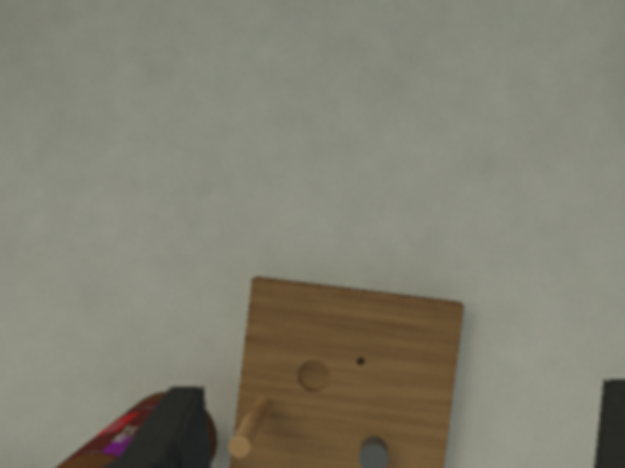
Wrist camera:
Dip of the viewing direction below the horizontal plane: 83 deg
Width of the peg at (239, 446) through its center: 0.9 cm
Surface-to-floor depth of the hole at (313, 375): 0.4 cm
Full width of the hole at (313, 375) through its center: 1.7 cm
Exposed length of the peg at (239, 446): 5.3 cm
